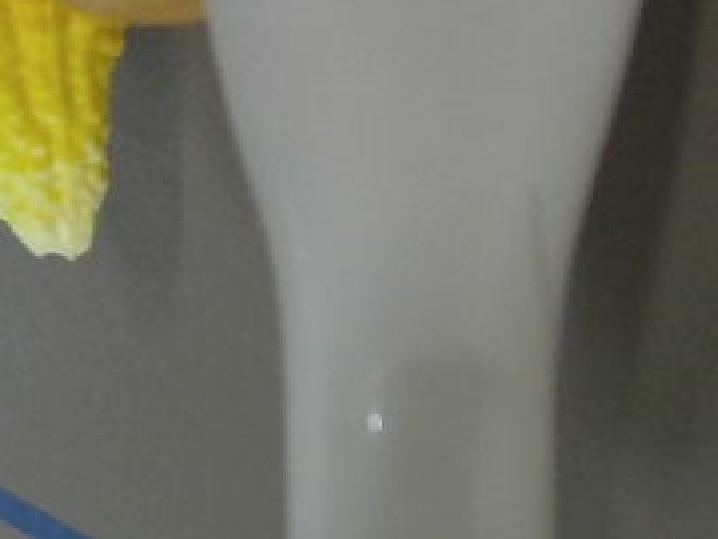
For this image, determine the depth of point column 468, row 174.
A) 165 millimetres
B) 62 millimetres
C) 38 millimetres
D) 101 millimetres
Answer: D) 101 millimetres
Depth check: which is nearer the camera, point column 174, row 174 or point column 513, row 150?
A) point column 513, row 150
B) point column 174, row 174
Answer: A) point column 513, row 150
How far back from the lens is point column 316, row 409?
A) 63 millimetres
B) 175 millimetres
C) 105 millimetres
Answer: C) 105 millimetres
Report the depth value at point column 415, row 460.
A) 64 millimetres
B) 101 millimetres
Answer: B) 101 millimetres
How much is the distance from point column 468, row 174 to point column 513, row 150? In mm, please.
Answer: 4 millimetres
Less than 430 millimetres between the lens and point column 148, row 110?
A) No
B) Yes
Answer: B) Yes
